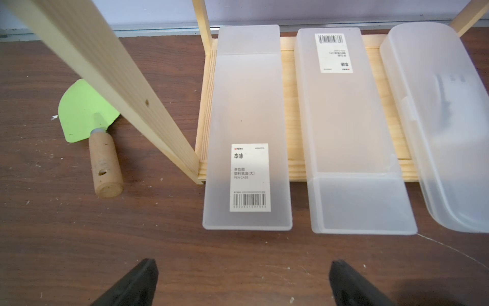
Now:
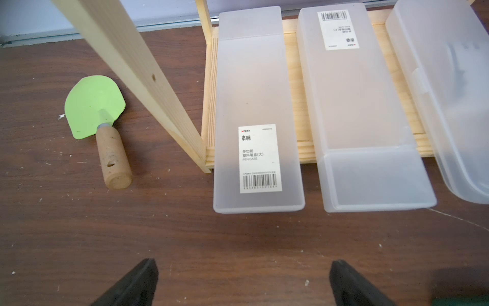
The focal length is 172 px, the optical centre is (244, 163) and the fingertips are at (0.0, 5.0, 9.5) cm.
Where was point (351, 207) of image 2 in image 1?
[337, 231]
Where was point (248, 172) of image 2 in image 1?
[239, 190]
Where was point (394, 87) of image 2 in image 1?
[383, 112]
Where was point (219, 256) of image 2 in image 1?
[206, 270]
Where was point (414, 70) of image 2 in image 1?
[403, 97]
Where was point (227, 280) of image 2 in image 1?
[213, 294]
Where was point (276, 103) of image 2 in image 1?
[270, 122]
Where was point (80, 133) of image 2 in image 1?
[73, 136]
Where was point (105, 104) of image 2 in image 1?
[100, 108]
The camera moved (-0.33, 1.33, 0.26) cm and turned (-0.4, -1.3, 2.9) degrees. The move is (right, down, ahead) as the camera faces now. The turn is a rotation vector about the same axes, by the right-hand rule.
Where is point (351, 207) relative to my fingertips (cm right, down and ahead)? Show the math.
Match in image 1: (337, 231)
Lens distortion: small, but non-square pixels can throw off triangulation
Depth by eye ≈ 12.7 cm
Right of the camera = (x - centre x) * depth / focal length = (351 - 244) * 12.7 / 172 = 7.9 cm
Down from the camera = (y - centre y) * depth / focal length = (207 - 163) * 12.7 / 172 = 3.2 cm
From the fingertips = (right, down, depth) - fingertips = (7.9, 3.2, 12.7) - (0.0, 5.0, 9.5) = (7.9, -1.8, 3.2) cm
Between the fingers? no
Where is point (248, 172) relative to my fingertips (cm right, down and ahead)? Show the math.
Match in image 1: (239, 190)
Lens distortion: small
With the camera's turn undone = (239, 190) rotated by (0.4, 1.3, -2.9) degrees = (244, 189)
Parallax in y = 189 - 172 = 17 px
Pixels from centre = 189 - 163 = 26 px
Depth = (focal length * move down - pixels from centre * move ahead) / parallax = (172 * 1.33 - 26 * 0.26) / 17 = (228.76 - 6.76) / 17 = 222 / 17 = 13.1 cm
Right of the camera = (x - centre x) * depth / focal length = (248 - 244) * 13.1 / 172 = 0.3 cm
Down from the camera = (y - centre y) * depth / focal length = (172 - 163) * 13.1 / 172 = 0.7 cm
From the fingertips = (right, down, depth) - fingertips = (0.3, 0.7, 13.1) - (0.0, 5.0, 9.5) = (0.3, -4.3, 3.6) cm
Between the fingers? no
